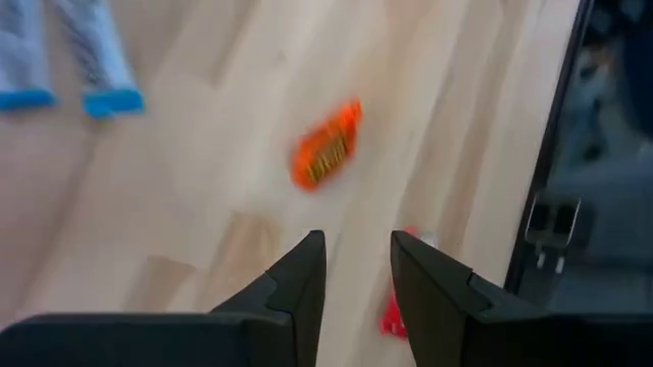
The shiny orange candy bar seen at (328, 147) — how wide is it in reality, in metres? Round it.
0.03
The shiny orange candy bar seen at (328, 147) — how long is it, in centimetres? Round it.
7
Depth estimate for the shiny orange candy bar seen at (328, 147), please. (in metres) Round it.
0.25
